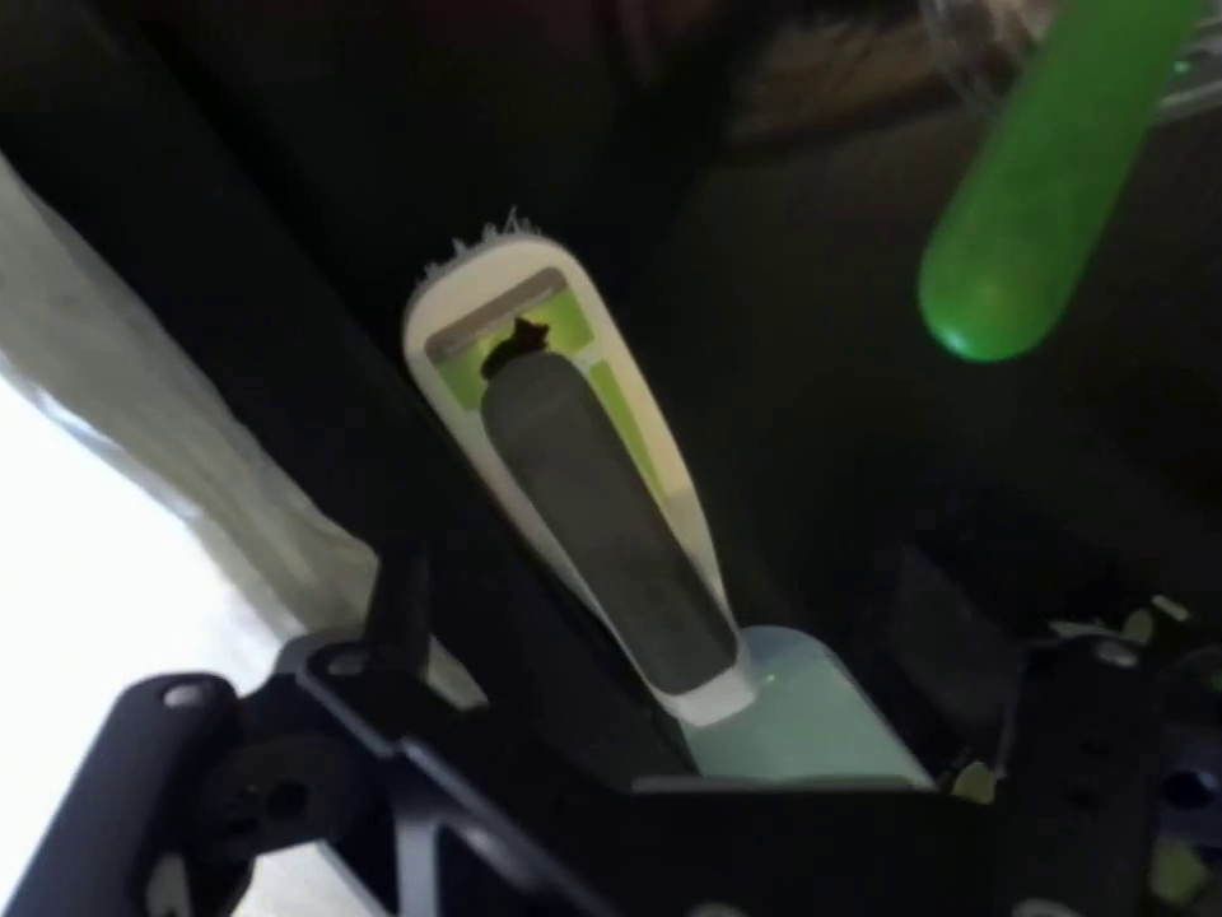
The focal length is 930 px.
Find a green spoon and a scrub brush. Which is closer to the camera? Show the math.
Green spoon: at (1055, 191), depth ≈ 12.1 cm
Scrub brush: at (591, 496), depth ≈ 17.1 cm
Compare the depths: 12.1 < 17.1
Closer to the camera: green spoon
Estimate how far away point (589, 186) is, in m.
0.20
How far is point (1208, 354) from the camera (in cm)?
23.1
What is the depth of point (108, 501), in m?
0.12
